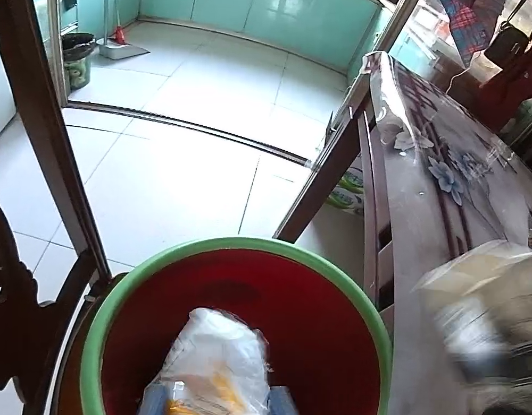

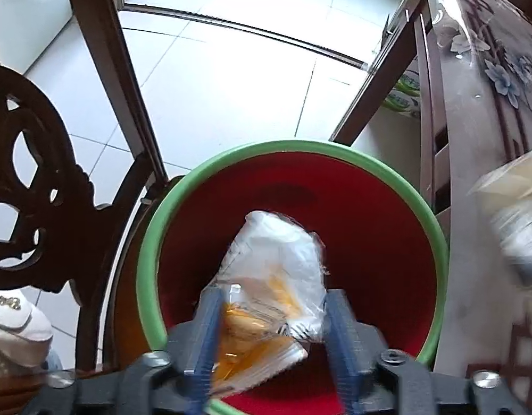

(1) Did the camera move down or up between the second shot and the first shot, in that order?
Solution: up
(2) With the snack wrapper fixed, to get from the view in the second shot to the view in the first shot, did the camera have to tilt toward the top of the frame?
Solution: yes
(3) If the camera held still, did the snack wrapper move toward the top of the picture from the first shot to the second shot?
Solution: yes
